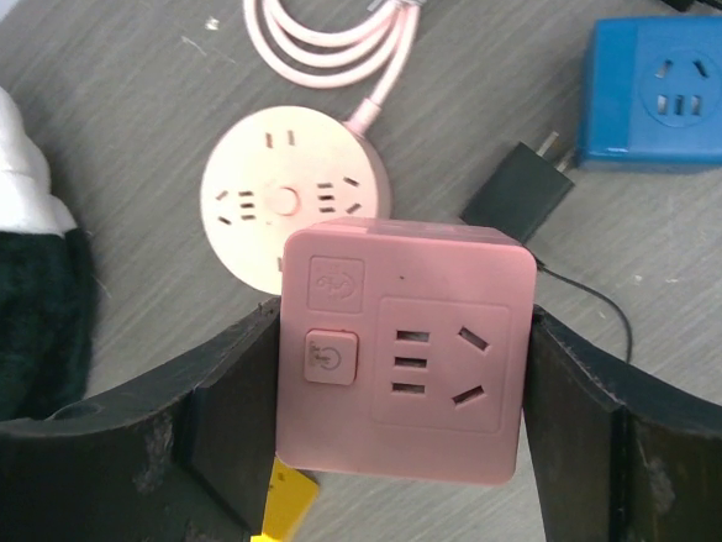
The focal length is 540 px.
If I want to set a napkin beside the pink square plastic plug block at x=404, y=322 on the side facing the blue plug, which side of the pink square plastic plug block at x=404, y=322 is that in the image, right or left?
Right

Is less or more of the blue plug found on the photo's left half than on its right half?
Less

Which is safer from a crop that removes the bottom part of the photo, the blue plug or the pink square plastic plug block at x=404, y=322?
The blue plug

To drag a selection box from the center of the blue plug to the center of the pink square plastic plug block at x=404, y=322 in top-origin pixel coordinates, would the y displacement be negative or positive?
Positive

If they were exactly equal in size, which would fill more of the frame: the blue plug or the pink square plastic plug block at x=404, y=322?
The pink square plastic plug block

